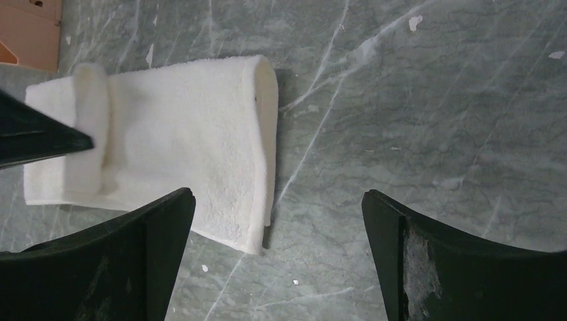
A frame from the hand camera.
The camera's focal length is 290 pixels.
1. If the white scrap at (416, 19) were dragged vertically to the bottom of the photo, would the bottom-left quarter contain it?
No.
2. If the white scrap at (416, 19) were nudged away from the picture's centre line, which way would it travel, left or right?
Right.
